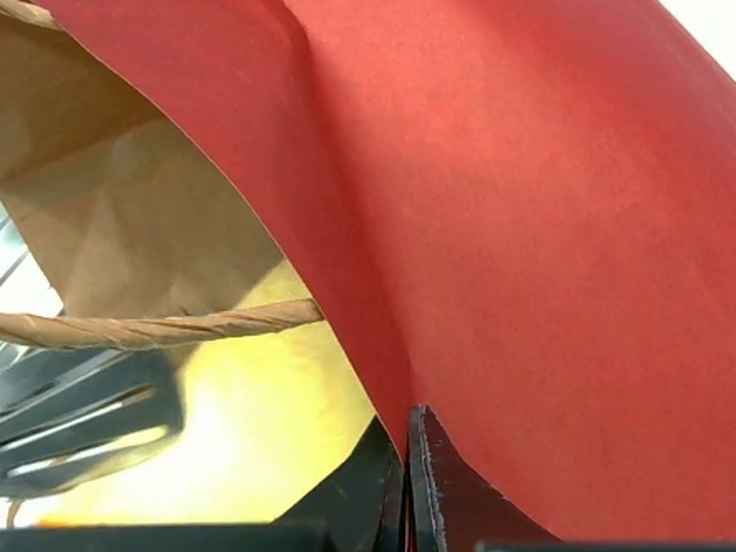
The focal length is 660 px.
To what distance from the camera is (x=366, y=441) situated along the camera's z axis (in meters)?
0.120

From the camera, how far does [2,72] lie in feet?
0.749

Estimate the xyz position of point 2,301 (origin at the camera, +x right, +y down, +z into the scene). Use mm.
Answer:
(-197, 14, 363)

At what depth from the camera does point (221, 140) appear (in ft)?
0.432

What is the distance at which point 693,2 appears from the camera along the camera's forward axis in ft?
1.336

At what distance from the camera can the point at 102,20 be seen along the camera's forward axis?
13.9 cm

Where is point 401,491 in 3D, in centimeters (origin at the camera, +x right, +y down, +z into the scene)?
(0.5, 3.2, 9.6)

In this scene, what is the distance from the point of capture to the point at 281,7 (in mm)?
173

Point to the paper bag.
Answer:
[617, 236]

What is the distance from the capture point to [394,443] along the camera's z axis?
118 mm

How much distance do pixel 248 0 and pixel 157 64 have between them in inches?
1.62

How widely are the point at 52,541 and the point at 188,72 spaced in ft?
0.395

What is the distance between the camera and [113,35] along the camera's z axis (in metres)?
0.138
